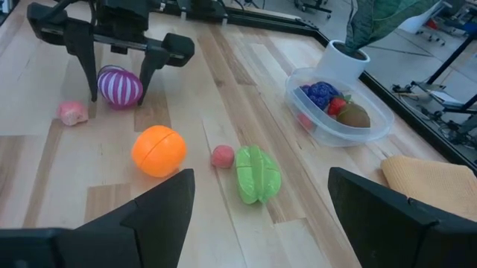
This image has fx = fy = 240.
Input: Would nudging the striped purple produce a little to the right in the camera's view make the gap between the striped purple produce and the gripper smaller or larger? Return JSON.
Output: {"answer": "smaller"}
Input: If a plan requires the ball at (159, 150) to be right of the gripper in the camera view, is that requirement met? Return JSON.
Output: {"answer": "no"}
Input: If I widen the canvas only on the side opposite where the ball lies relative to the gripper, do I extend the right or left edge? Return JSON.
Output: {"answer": "right"}
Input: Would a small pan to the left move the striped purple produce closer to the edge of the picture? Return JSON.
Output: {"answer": "no"}
